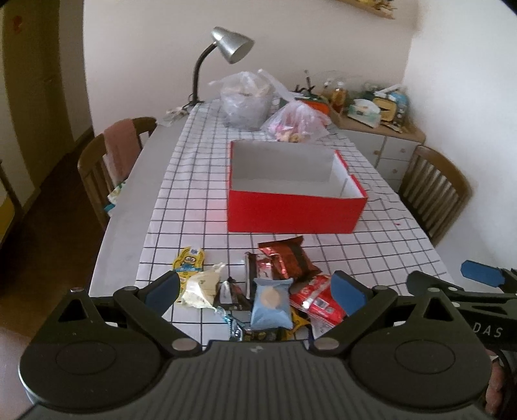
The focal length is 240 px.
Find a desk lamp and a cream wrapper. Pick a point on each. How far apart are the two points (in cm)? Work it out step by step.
Desk lamp: at (226, 51), depth ≈ 77.0 cm
Cream wrapper: at (202, 286), depth ≈ 33.7 cm
Gap in the image plane ≈ 72.8 cm
Depth gap = 77.0 - 33.7 = 43.3 cm
Distance = √(gap in the image plane² + depth gap²) = √(72.8² + 43.3²) = 84.7 cm
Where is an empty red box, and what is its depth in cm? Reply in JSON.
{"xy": [295, 211], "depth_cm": 45.6}
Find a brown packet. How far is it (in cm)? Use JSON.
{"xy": [287, 260], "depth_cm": 38.9}
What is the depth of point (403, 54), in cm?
104.1
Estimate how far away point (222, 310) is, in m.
0.35
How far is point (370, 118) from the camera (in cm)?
105.0
